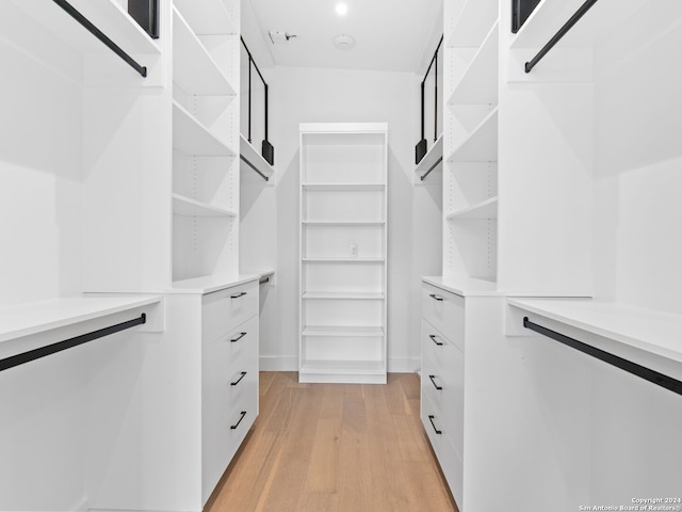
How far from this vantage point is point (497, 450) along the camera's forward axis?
1.42 metres

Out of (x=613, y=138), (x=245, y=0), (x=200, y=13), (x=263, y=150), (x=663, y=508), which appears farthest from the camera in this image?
(x=263, y=150)

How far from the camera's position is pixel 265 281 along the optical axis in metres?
3.33

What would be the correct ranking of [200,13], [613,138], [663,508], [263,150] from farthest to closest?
[263,150] → [200,13] → [613,138] → [663,508]

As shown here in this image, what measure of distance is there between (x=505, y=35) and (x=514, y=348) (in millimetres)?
1167

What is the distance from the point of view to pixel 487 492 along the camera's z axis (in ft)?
4.65

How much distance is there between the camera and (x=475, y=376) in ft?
4.68

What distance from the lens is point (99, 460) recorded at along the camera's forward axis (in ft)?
4.74

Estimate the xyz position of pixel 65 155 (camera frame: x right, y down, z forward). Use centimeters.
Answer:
(-98, -36, 140)

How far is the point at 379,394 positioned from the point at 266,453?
1.11 m

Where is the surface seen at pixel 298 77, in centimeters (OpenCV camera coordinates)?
(-36, -155, 340)

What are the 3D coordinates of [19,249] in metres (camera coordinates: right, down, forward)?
(-1.00, -0.02, 1.22)

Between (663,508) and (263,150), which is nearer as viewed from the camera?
(663,508)

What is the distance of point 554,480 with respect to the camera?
4.61ft

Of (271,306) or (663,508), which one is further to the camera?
(271,306)

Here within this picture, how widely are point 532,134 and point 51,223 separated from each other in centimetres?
174

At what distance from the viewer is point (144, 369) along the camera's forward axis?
57.2 inches

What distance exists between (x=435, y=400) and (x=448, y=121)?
59.2 inches

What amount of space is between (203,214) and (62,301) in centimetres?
100

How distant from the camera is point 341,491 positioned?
1.69 m

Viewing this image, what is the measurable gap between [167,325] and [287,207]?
2085 mm

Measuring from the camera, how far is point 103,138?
1482 mm

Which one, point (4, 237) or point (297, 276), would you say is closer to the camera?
point (4, 237)
